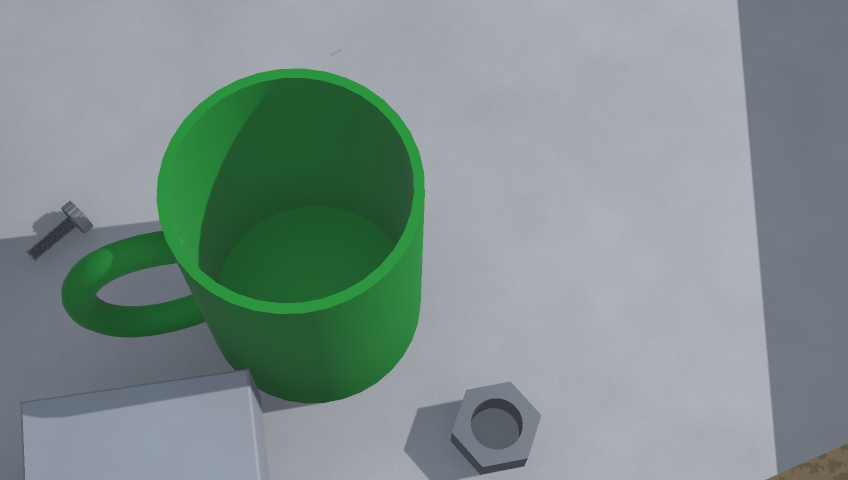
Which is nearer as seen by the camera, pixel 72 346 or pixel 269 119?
pixel 269 119

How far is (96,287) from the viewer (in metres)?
0.351

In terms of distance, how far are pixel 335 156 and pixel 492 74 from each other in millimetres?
92

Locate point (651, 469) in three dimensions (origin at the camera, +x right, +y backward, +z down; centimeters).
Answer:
(7.5, -41.1, 7.6)

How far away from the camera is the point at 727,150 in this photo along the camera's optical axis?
454mm

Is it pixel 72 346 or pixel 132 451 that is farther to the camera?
pixel 72 346

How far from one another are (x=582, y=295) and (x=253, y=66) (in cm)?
14.8

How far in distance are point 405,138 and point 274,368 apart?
0.282 ft

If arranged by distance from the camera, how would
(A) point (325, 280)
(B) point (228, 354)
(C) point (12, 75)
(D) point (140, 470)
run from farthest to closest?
(C) point (12, 75), (A) point (325, 280), (B) point (228, 354), (D) point (140, 470)

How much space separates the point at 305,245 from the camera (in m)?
0.434

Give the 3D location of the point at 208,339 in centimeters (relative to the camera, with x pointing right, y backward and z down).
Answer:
(-7.3, -42.5, 3.4)

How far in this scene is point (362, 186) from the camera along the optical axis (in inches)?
16.20

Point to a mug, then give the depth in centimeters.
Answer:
(281, 232), 43.5 centimeters

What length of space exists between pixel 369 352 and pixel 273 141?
0.235 feet

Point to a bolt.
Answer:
(62, 229)

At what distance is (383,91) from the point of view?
1.511 feet

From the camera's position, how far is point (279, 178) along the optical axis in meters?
0.413

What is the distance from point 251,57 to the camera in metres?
0.465

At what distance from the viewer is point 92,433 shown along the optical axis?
376 mm
